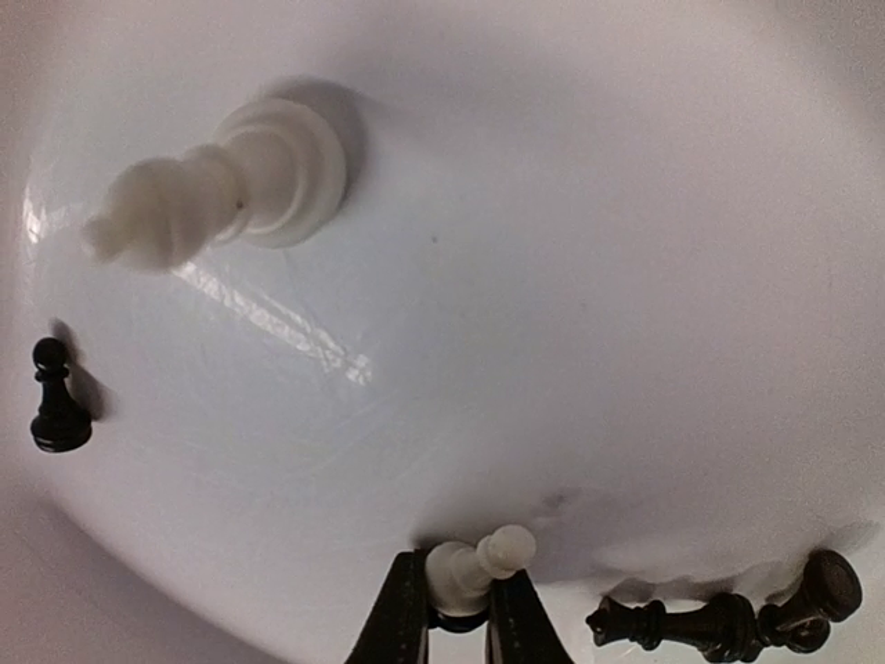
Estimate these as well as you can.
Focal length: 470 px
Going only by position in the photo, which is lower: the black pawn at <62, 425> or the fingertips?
In the photo, the fingertips appear lower than the black pawn at <62, 425>.
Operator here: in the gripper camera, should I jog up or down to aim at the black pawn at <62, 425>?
In the camera picture, the jaws need to travel toward the black pawn at <62, 425> by going up.
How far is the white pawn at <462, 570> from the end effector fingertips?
Measured from the fingertips, the white pawn at <462, 570> is 1.6 centimetres away.
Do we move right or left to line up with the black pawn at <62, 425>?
Relative to my fingers, the black pawn at <62, 425> is on my left.
